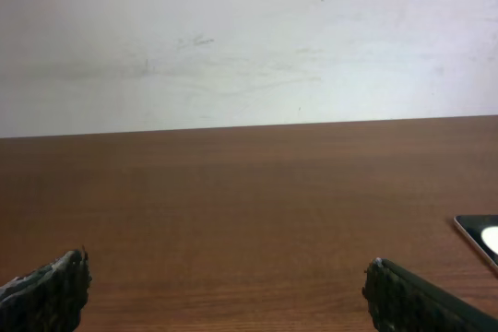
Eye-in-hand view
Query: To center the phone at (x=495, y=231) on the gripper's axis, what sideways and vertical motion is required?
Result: right by 0.288 m and down by 0.135 m
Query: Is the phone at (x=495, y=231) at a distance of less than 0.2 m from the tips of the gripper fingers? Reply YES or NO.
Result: NO
